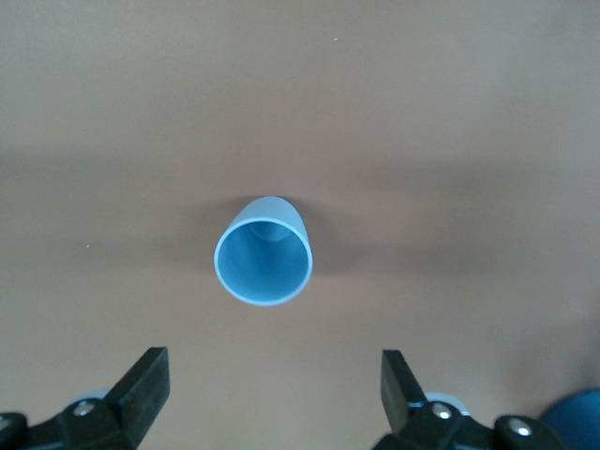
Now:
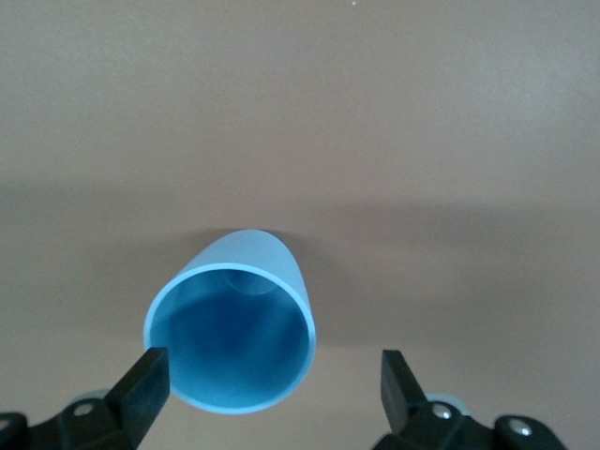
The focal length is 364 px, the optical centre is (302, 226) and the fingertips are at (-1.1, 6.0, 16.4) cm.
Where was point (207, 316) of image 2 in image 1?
[245, 255]
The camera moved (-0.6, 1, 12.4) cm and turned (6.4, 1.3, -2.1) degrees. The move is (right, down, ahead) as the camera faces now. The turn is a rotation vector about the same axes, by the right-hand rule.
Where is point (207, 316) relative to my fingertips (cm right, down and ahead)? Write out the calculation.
In image 1: (245, 255)
Lens distortion: small
Corrected for the turn = (245, 255) rotated by (-6.4, -1.3, 2.1) degrees = (234, 294)
Parallax in x = 234 - 207 = 27 px
Pixels from centre = 234 - 302 = -68 px
Depth = (focal length * move right - pixels from centre * move ahead) / parallax = (364 * (-0.6) - (-68) * 12.4) / 27 = (-218.4 - (-843.2)) / 27 = 624.8 / 27 = 23.1 cm
Right of the camera = (x - centre x) * depth / focal length = (207 - 302) * 23.1 / 364 = -6.0 cm
Down from the camera = (y - centre y) * depth / focal length = (316 - 226) * 23.1 / 364 = 5.7 cm
From the fingertips = (right, down, depth) - fingertips = (-6.0, 5.7, 23.1) - (-1.1, 6.0, 16.4) = (-4.9, -0.3, 6.7) cm
Would closing now pinch that exact spot? no
